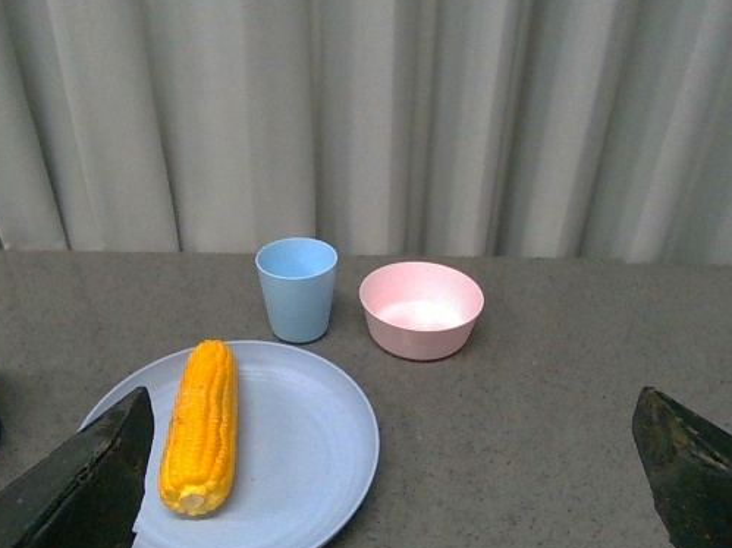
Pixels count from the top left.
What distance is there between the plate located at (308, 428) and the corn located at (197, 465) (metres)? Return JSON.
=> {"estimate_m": 0.110}
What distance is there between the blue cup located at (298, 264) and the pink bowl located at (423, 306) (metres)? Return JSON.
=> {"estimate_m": 0.139}
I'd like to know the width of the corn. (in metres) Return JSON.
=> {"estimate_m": 0.048}
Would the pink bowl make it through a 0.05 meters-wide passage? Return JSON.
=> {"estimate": false}
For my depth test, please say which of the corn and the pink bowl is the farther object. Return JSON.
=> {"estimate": "pink bowl"}
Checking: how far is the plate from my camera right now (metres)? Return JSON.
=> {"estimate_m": 0.467}
